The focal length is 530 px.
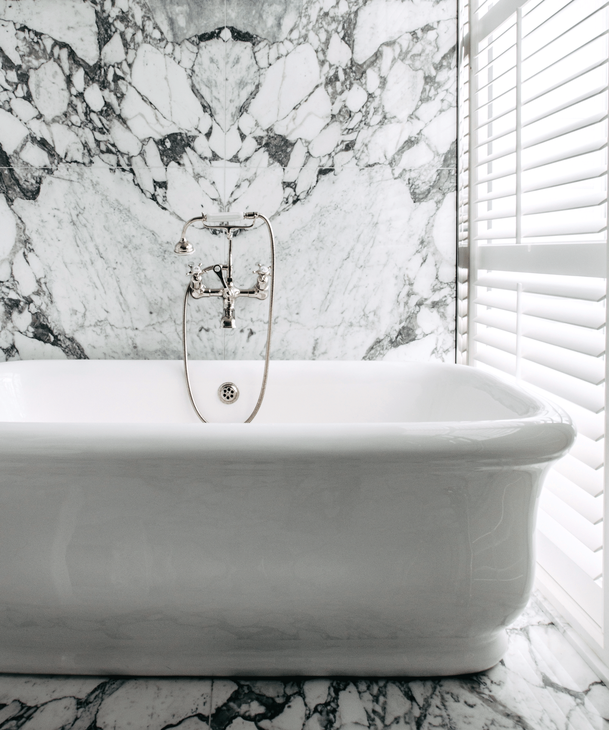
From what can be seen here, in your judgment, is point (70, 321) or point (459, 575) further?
point (70, 321)

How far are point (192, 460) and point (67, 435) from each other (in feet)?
0.70

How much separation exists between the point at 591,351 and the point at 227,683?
102 centimetres

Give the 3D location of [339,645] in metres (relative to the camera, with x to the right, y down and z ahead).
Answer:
(0.07, 0.55, 1.02)

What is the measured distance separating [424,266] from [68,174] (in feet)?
4.27

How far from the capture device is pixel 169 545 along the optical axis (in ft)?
3.05

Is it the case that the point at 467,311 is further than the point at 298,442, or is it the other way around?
the point at 467,311

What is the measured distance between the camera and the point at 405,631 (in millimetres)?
993

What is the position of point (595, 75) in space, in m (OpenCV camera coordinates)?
(0.75, -0.75, 1.36)

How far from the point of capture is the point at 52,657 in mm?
1044

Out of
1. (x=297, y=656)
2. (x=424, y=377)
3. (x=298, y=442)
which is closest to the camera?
(x=298, y=442)

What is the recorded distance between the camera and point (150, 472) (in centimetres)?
88

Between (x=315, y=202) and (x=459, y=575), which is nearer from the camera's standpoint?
(x=459, y=575)

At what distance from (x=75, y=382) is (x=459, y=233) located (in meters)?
1.43

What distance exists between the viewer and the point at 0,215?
6.07 ft

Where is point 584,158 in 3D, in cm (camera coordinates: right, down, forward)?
(69, -51, 130)

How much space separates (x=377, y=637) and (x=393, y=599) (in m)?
0.11

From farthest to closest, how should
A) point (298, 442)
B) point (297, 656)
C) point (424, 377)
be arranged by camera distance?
point (424, 377) → point (297, 656) → point (298, 442)

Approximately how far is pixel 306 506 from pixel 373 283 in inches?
45.9

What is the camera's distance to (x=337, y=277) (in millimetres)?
1901

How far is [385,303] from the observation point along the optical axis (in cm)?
192

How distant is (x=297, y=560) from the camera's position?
0.94 m

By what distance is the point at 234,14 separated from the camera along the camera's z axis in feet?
5.83
